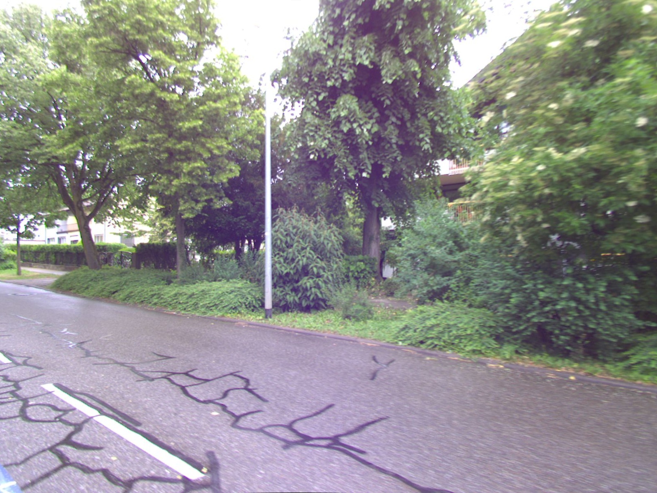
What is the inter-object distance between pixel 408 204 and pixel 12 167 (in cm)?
1636

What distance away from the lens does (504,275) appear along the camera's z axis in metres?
6.83

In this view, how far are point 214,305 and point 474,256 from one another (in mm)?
6381

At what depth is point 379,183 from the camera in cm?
1368

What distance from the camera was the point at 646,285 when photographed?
6.14 meters

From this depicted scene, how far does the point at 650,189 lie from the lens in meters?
5.08

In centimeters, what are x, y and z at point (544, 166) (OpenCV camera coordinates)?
(269, -97, 534)

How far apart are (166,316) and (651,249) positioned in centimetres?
1086

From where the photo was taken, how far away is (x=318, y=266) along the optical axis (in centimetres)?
1048

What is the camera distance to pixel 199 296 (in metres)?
11.0

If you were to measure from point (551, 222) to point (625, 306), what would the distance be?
58.6 inches

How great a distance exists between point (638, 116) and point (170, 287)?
13521mm

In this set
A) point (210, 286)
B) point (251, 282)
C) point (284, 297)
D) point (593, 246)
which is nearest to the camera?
point (593, 246)

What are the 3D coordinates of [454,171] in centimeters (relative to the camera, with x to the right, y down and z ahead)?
(659, -384, 2217)

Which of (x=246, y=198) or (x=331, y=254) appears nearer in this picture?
(x=331, y=254)

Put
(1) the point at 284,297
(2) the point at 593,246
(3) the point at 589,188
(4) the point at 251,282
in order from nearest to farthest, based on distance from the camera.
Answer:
(3) the point at 589,188, (2) the point at 593,246, (1) the point at 284,297, (4) the point at 251,282

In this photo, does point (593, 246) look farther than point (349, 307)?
No

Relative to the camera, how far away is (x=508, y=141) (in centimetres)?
732

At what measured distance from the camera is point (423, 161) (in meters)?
14.2

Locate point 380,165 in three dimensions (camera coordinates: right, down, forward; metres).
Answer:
(1.75, -2.68, 14.15)

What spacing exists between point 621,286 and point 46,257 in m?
36.2

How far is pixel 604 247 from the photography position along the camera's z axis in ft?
20.5

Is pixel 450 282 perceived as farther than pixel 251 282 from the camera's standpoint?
No
